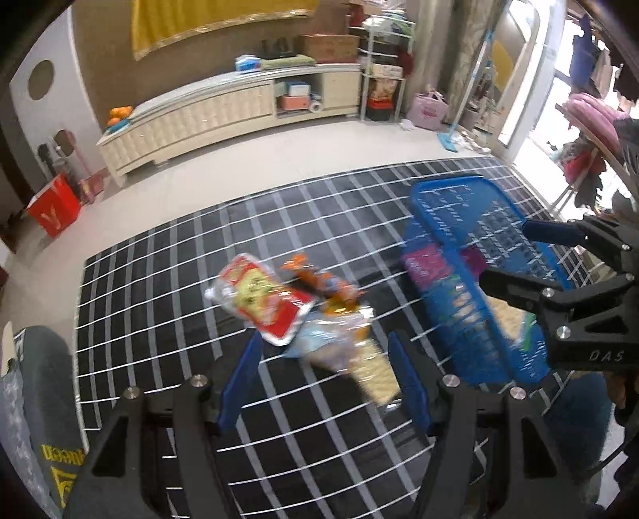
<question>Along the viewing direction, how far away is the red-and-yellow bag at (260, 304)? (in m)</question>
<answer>approximately 0.302 metres</answer>
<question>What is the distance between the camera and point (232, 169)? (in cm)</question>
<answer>approximately 117.3 centimetres</answer>
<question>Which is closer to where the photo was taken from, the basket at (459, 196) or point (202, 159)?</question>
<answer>the basket at (459, 196)</answer>
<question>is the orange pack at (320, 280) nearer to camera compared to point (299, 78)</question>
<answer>yes</answer>
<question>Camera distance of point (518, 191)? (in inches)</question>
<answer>approximately 19.6 inches</answer>
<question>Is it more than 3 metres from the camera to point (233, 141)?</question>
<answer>no</answer>
